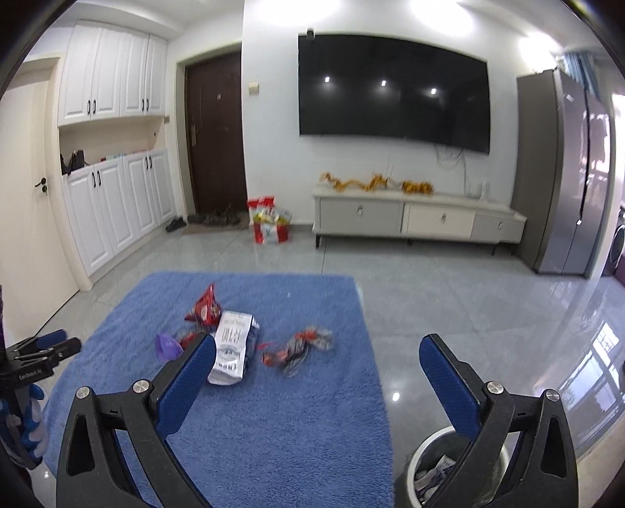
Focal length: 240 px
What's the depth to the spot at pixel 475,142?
It's about 1.44m away.

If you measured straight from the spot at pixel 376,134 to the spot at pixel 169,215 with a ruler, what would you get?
That's roughly 2.35m.

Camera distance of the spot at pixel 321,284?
The depth is 0.52m.

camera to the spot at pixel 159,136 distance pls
It's about 2.04m away.

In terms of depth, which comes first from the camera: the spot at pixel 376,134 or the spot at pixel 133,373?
Going with the spot at pixel 133,373.

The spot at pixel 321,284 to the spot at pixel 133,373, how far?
Around 0.42m, point to point.

